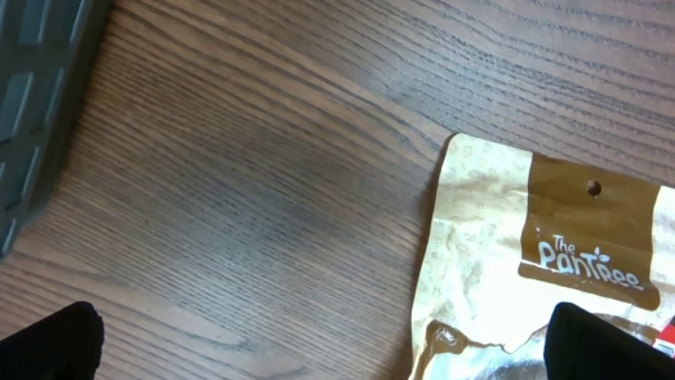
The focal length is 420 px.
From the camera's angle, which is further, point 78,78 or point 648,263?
point 648,263

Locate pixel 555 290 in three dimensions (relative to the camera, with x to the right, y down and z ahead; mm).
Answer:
(105, 48, 208)

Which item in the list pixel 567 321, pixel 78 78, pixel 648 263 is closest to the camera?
pixel 567 321

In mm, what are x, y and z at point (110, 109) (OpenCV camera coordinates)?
(-120, -43, 214)

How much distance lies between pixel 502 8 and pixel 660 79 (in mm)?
86

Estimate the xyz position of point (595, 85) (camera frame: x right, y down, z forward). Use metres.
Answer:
(0.127, -0.051, 0.210)

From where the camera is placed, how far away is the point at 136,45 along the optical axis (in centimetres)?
20.5

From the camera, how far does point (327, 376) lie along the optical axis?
10.25 inches

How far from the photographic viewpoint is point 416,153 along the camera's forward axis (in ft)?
0.721

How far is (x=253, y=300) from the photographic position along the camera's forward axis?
246mm

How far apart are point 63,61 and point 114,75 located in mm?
49

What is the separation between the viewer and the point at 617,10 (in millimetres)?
200

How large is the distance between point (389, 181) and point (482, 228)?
51 mm

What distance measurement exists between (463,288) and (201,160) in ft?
0.497

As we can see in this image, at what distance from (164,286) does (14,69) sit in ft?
0.488

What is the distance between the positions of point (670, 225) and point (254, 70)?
228 millimetres

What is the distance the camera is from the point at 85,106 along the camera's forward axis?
0.214m

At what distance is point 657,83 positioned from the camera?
0.209 metres

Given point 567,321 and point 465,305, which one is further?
point 465,305

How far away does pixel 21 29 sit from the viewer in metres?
0.126

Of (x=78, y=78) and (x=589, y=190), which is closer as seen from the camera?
(x=78, y=78)

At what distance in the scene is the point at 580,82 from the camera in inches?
8.23

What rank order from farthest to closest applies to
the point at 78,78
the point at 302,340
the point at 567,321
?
the point at 302,340, the point at 78,78, the point at 567,321
